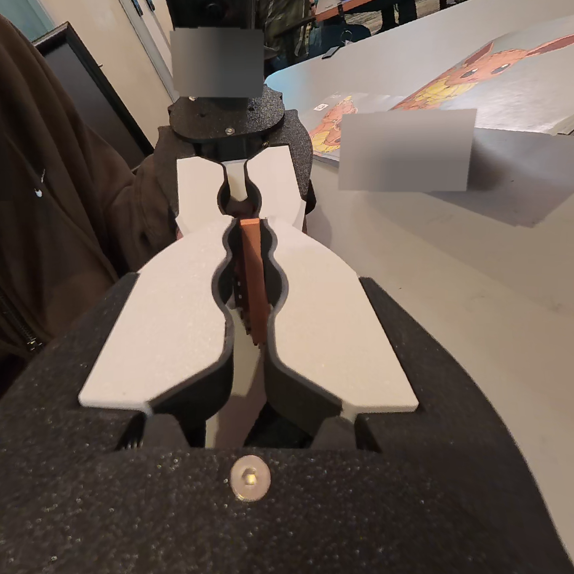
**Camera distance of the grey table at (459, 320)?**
roughly 191 millimetres

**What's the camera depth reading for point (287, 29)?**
roughly 1569 millimetres

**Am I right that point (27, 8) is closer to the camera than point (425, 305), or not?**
no

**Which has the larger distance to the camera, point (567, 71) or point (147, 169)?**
point (147, 169)

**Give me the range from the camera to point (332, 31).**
roughly 1529 millimetres

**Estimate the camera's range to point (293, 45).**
roughly 1663 millimetres

